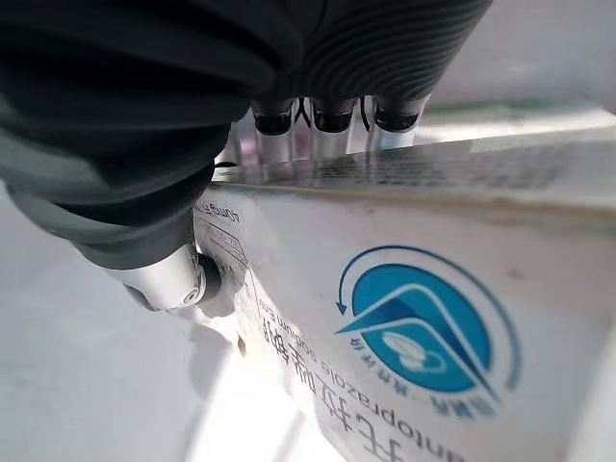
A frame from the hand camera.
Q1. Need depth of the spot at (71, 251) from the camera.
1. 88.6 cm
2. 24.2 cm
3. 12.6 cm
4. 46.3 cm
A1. 2.

